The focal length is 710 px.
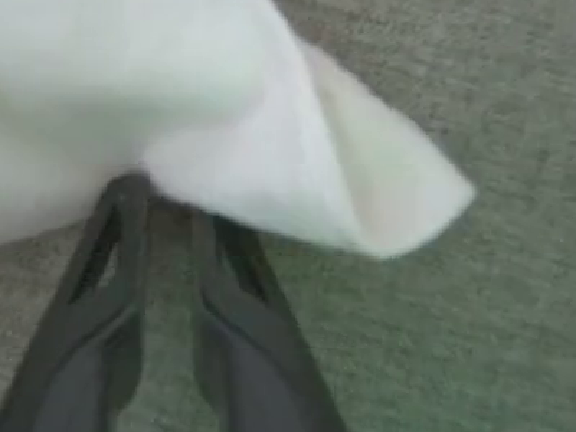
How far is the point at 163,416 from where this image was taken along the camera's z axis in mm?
105

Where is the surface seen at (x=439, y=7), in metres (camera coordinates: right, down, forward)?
(0.021, -0.029, 0.102)

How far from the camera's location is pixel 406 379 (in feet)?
0.357

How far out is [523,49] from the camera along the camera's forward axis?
10.5 centimetres

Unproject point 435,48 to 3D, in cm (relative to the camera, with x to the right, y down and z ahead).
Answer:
(2.0, -2.4, 10.3)

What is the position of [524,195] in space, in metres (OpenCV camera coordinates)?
(0.033, -0.003, 0.108)

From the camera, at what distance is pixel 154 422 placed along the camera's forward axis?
10.5 centimetres

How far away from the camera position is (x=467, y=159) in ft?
0.346

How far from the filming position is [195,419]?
0.346 ft

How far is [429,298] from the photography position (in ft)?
0.353

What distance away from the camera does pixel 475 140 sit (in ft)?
0.345

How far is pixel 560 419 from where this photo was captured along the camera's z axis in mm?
114
